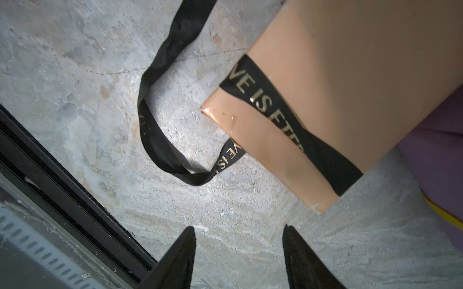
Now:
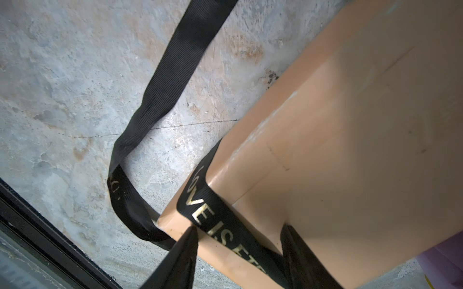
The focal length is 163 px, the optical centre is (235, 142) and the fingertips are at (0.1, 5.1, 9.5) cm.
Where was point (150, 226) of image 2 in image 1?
[174, 163]
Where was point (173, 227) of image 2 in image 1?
[216, 107]
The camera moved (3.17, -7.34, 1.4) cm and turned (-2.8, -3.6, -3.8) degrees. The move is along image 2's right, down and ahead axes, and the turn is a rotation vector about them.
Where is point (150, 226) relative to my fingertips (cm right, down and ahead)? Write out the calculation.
In image 1: (174, 163)
Lens distortion: small
Corrected for the turn = (174, 163) rotated by (2.8, 3.6, 3.8) degrees = (185, 151)
Shift in y = 151 − 226 = -75 px
Pixels from centre = 151 − 142 = 9 px
Depth = (focal length × move down − pixels from centre × move ahead) / shift = (163 × (-7.34) − 9 × 1.4) / (-75) = (-1196.42 − 12.6) / (-75) = -1209.02 / (-75) = 16.1 cm
Right of the camera ≈ -8.5 cm
Down from the camera ≈ 7.8 cm
Offset = (right, down, depth) − fingertips = (-8.5, 7.8, 16.1) − (0.1, 5.1, 9.5) = (-8.6, 2.7, 6.6) cm
Between the fingers? no
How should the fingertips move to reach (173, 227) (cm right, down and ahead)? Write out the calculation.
In image 1: (216, 107)
Lens distortion: small
Corrected for the turn = (216, 107) rotated by (2.8, 3.6, 3.8) degrees = (229, 98)
Shift in y = 98 − 227 = -129 px
Pixels from centre = 98 − 142 = -44 px
Depth = (focal length × move down − pixels from centre × move ahead) / shift = (163 × (-7.34) − (-44) × 1.4) / (-129) = (-1196.42 − (-61.6)) / (-129) = -1134.82 / (-129) = 8.8 cm
Right of the camera ≈ -3.4 cm
Down from the camera ≈ 4.3 cm
Offset = (right, down, depth) − fingertips = (-3.4, 4.3, 8.8) − (0.1, 5.1, 9.5) = (-3.5, -0.8, -0.7) cm
Between the fingers? maybe
